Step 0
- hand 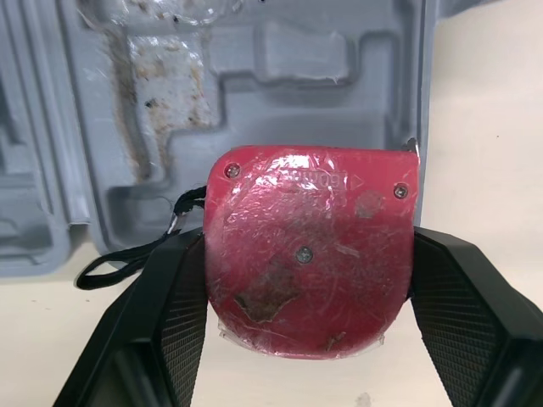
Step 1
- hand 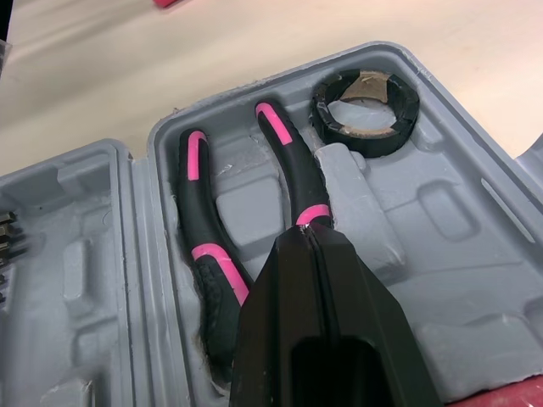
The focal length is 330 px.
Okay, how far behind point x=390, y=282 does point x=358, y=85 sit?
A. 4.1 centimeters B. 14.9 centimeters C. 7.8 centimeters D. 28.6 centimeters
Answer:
A.
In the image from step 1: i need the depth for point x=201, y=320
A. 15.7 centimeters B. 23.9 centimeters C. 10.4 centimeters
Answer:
C.
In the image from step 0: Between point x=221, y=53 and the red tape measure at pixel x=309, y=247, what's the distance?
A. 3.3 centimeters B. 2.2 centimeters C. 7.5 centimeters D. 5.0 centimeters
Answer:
C.
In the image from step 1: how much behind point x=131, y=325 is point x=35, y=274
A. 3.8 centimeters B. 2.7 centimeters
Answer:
B.
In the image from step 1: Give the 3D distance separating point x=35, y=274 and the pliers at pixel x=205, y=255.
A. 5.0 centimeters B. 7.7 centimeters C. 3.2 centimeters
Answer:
B.
